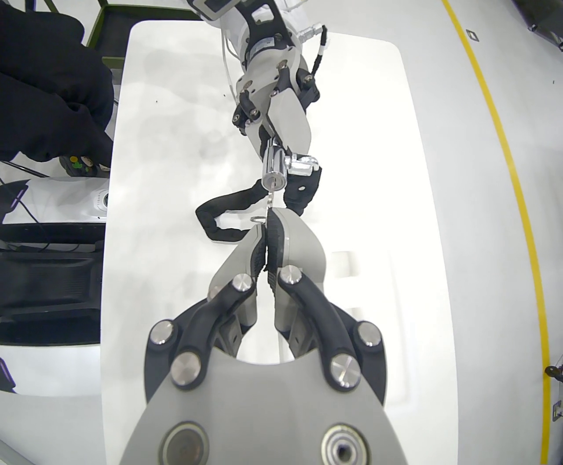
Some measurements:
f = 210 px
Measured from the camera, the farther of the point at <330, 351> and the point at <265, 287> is the point at <265, 287>.
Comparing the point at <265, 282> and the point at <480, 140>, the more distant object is the point at <480, 140>.
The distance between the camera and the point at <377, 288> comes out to 0.347 m.
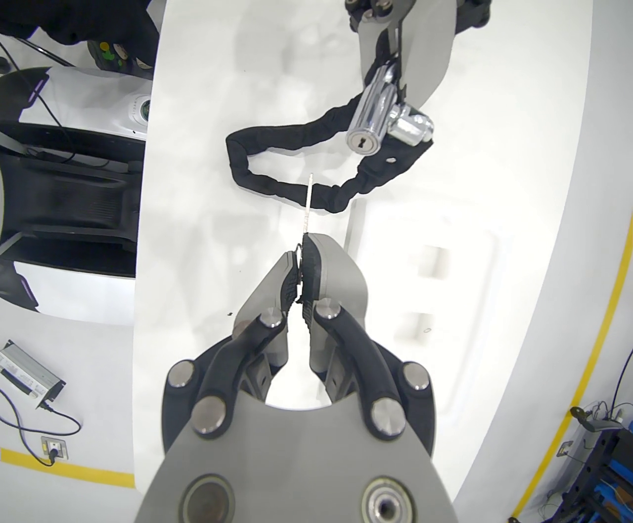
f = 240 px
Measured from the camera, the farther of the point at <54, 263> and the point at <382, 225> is the point at <54, 263>.
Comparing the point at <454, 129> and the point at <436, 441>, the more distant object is the point at <436, 441>.
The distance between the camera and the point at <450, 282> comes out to 0.304 m.
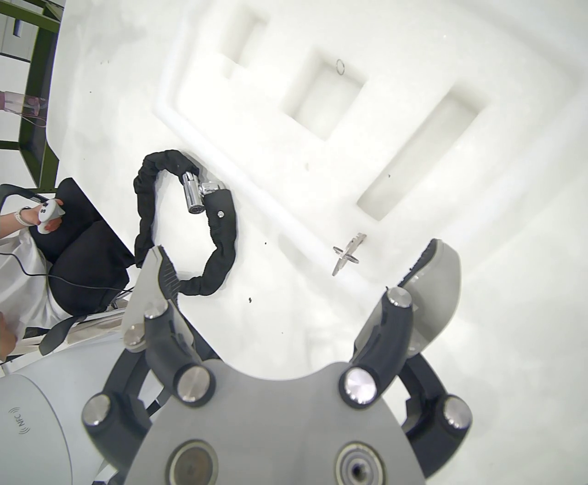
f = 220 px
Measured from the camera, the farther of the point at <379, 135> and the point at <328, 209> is the point at <328, 209>.
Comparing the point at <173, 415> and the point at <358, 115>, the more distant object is the point at <358, 115>.
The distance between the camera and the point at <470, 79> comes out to 0.119 m.
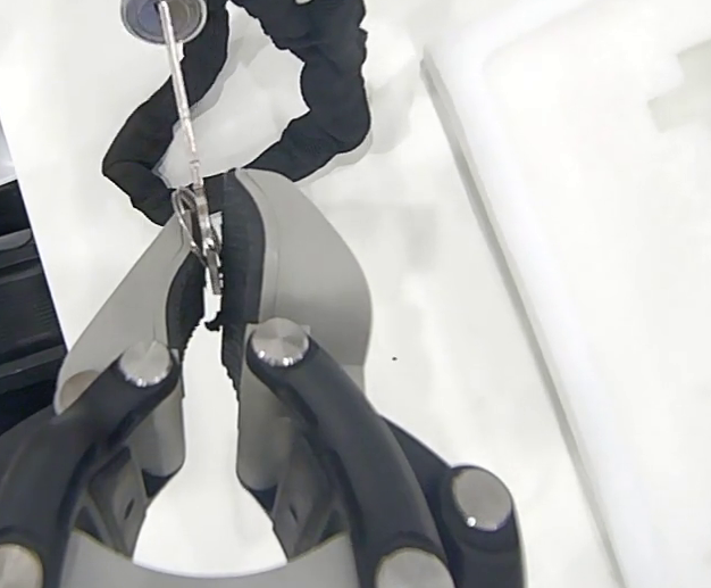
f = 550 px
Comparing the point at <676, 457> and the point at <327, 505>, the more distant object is the point at <676, 457>.
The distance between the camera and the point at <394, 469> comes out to 0.076 m.
